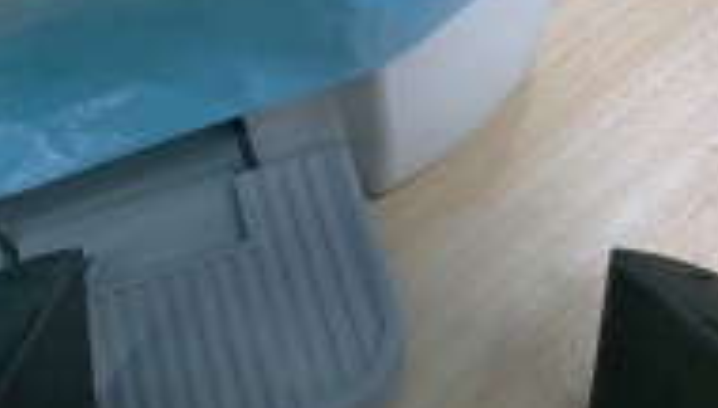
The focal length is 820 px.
| the ribbed grey pedal at (255, 307)–the surface at (69, 171) distance | 3.0 cm |
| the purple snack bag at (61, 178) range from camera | Purple snack bag not found |
| sensor-to-liner at (47, 39) distance | 8.7 cm |
